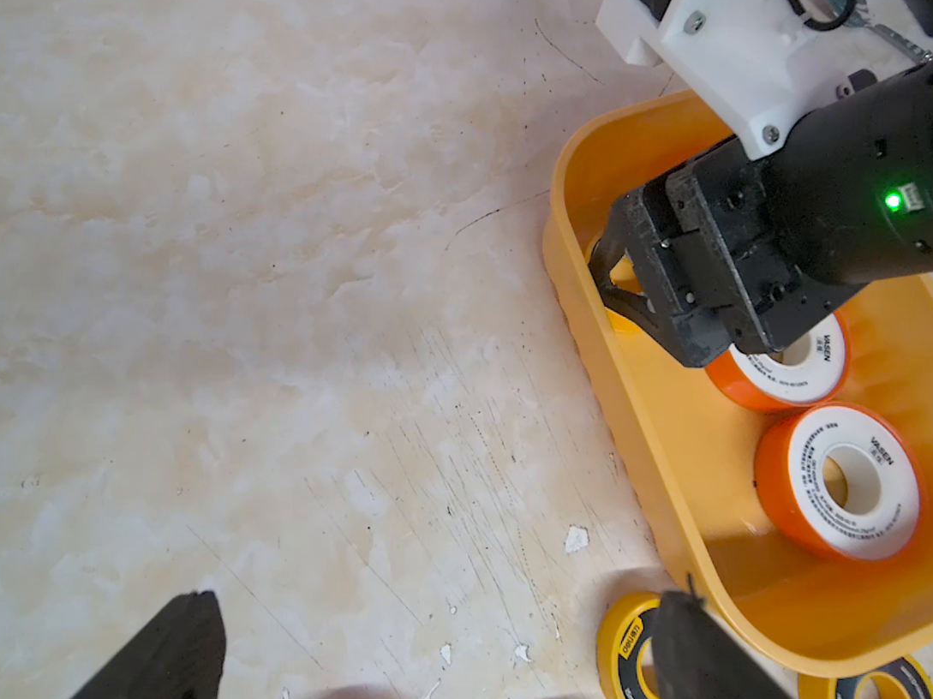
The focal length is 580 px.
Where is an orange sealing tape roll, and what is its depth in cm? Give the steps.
Position in the image: (774, 383)
Endpoints: (723, 392), (848, 351)
Span in pixels = sqrt((848 - 723)**2 + (392 - 351)**2) = 132 px
Actual span ~ 6.4 cm
Depth = focal length * actual span / span in pixels = 580 * 6.4 / 132 = 28.1 cm
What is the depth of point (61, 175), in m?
0.325
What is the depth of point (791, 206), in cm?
18.7
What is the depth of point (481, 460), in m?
0.293
